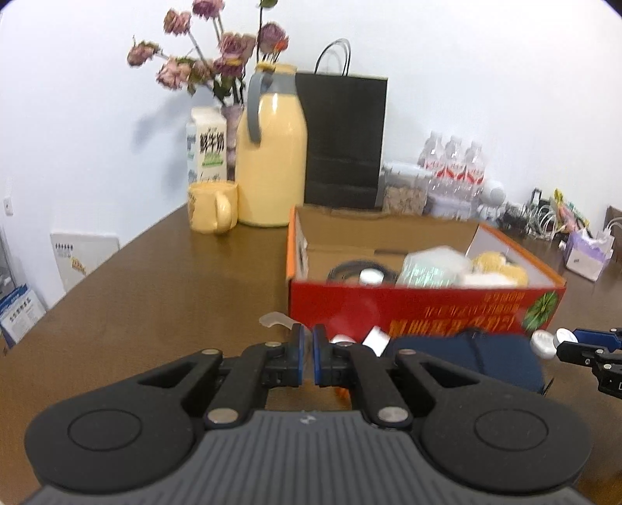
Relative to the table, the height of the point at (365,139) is 0.174 m.
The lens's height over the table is 0.186 m.
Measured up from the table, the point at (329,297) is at 0.059 m.
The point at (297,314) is 0.040 m above the table.
